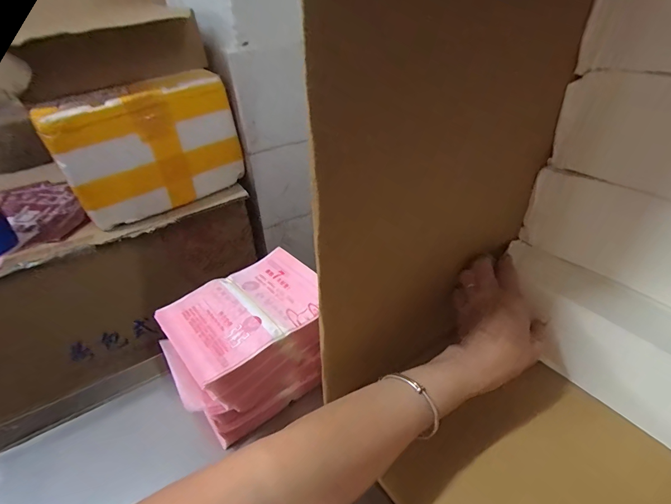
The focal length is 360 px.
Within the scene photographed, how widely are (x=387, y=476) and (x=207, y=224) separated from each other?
468 millimetres

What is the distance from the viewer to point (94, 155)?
1.597ft

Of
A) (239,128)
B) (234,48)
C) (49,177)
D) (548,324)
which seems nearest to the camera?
(548,324)

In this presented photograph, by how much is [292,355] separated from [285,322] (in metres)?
0.04

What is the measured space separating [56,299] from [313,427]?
480 millimetres

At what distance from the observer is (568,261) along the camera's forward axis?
0.43 meters

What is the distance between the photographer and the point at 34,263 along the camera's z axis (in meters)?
0.48

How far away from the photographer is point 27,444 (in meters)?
0.37

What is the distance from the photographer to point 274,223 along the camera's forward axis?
0.71 m

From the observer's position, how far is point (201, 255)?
2.133ft

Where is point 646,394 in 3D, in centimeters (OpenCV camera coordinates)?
(30.1, 13.8, 35.0)

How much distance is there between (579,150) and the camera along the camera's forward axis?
1.245 feet

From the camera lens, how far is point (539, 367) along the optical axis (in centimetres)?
36.3

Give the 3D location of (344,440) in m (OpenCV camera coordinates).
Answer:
(0.006, 0.132, 0.255)

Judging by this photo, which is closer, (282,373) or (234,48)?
(282,373)

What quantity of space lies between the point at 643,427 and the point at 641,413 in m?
0.01

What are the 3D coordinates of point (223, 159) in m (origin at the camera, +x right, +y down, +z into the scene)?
(-0.190, -0.156, 0.609)

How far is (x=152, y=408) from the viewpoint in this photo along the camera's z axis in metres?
0.43

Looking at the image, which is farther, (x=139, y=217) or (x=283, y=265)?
(x=139, y=217)

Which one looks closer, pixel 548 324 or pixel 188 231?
pixel 548 324

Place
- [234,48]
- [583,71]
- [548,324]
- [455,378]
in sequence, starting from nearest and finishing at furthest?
[455,378]
[583,71]
[548,324]
[234,48]

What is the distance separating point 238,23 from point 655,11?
0.48 m

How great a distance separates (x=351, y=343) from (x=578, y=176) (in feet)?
1.02
